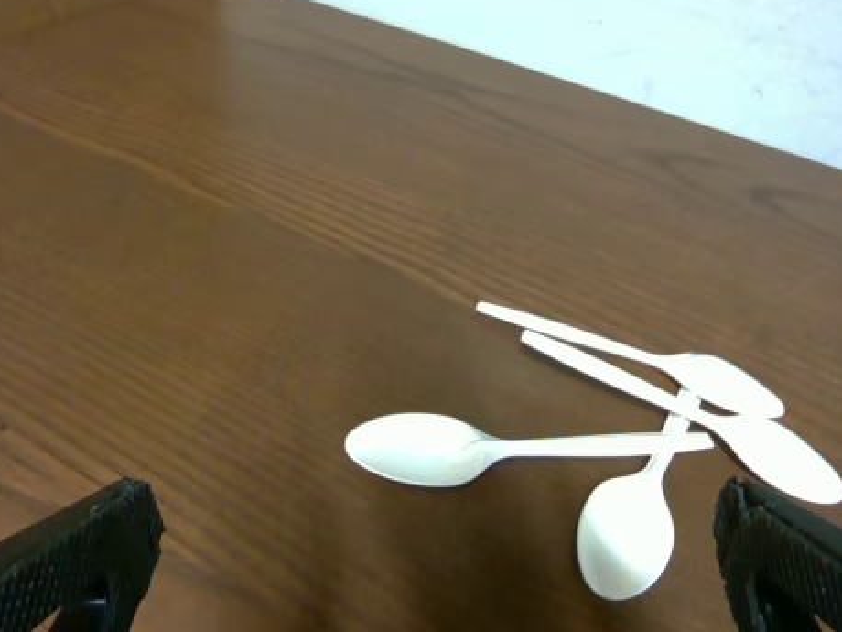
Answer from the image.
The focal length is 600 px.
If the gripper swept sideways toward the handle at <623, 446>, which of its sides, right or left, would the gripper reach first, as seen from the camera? left
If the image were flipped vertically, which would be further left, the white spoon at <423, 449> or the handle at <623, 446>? the white spoon
